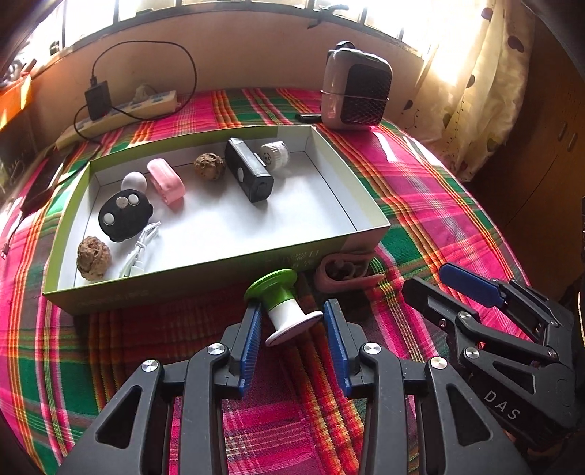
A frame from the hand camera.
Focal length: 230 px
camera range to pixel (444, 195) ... 257 millimetres
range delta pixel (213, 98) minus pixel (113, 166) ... 185 millimetres
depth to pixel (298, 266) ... 141 millimetres
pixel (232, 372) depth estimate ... 72 millimetres
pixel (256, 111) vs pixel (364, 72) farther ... pixel (256, 111)
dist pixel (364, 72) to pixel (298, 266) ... 281 millimetres
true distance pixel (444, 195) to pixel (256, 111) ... 315 millimetres
